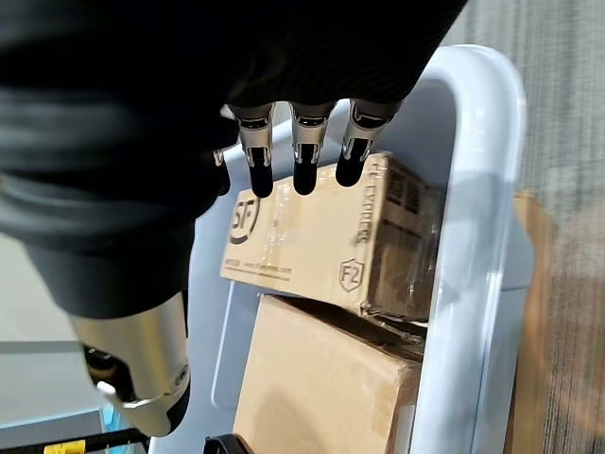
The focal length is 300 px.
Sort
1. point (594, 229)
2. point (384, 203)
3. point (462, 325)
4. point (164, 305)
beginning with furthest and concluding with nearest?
point (594, 229)
point (384, 203)
point (462, 325)
point (164, 305)

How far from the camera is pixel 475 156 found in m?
0.141

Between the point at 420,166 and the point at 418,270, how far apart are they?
9.0 centimetres

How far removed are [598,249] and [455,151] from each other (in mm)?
407

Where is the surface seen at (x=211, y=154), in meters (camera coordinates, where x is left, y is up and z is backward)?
(0.016, 0.017, -0.060)

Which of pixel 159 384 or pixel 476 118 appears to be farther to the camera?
pixel 476 118

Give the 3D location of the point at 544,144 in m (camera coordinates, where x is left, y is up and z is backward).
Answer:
(-0.380, 0.144, -0.441)

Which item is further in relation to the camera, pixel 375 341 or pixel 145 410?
pixel 375 341

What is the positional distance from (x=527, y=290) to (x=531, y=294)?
0.092 feet

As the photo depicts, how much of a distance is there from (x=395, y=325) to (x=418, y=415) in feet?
0.469

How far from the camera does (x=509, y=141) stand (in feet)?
0.457

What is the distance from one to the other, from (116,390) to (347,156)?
0.422 ft

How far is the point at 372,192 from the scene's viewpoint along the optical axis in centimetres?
23.9

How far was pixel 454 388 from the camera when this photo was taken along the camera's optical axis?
0.138 m

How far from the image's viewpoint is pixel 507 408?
1.045 feet

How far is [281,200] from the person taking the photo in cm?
33.9

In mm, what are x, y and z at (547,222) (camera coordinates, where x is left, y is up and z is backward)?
(-333, 24, -383)

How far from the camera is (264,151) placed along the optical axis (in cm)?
14.6

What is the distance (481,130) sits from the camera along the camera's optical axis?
0.141 meters

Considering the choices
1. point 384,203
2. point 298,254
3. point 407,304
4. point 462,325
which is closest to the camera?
point 462,325

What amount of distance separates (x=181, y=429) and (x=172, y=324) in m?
0.481

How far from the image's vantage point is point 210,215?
445 millimetres

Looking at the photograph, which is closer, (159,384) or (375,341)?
(159,384)
